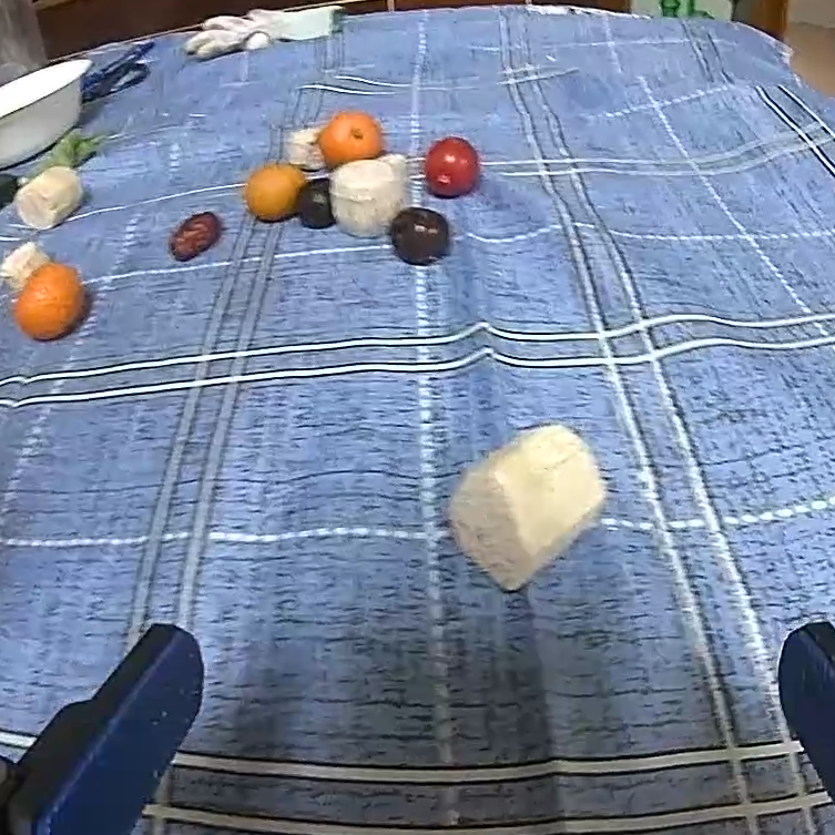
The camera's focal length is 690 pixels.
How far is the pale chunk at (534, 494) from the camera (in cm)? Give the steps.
Actual size ≈ 4.3 cm
Edge pixels: (465, 553), (588, 449)
Size in the image = √((588 − 465)² + (553 − 449)²) = 161 px
Depth = focal length × actual size / size in the image = 690 × 4.3 / 161 = 18.4 cm
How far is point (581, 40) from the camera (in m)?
0.498
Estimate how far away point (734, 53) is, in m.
0.473
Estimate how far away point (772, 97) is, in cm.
37.1
